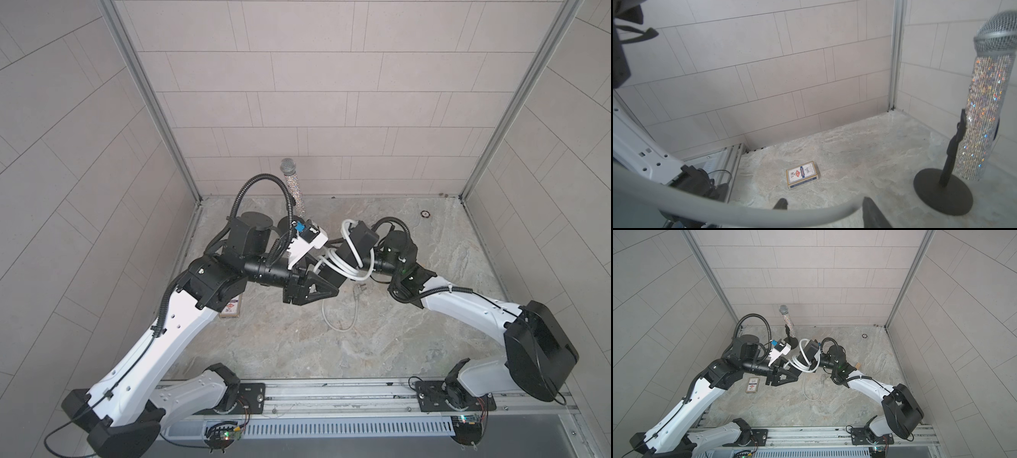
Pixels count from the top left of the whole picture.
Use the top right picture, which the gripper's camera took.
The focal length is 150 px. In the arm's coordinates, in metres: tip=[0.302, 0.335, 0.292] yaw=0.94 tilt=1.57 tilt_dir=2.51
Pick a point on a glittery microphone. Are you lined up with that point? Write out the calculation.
Glittery microphone: pixel (990, 102)
Spot straight below the gripper: (826, 205)
Offset right in the image ≈ 0.232 m
Offset up in the image ≈ 0.140 m
Image right, in the arm's axes = (cos(yaw), sin(yaw)) = (cos(0.94), sin(0.94)) = (0.590, 0.808)
Image up, in the arm's axes = (-sin(yaw), cos(yaw)) = (-0.808, 0.590)
Move = offset right × image right + offset up × image up = 0.232 × (0.590, 0.808) + 0.140 × (-0.808, 0.590) = (0.024, 0.270) m
New position = tip + move = (0.302, 0.335) + (0.024, 0.270) = (0.326, 0.605) m
Length of the move = √(0.024² + 0.270²) = 0.271 m
Lined up (within 0.02 m)? 0.271 ≥ 0.02, so no
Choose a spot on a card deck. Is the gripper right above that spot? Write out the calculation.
Card deck: pixel (803, 175)
Spot straight below the gripper: (826, 205)
Offset right in the image ≈ -0.100 m
Offset up in the image ≈ 0.278 m
Image right, in the arm's axes = (cos(yaw), sin(yaw)) = (cos(0.94), sin(0.94)) = (0.590, 0.808)
Image up, in the arm's axes = (-sin(yaw), cos(yaw)) = (-0.808, 0.590)
Move = offset right × image right + offset up × image up = -0.100 × (0.590, 0.808) + 0.278 × (-0.808, 0.590) = (-0.284, 0.083) m
New position = tip + move = (0.302, 0.335) + (-0.284, 0.083) = (0.018, 0.418) m
Length of the move = √((-0.284)² + 0.083²) = 0.296 m
Lined up (within 0.02 m)? 0.296 ≥ 0.02, so no
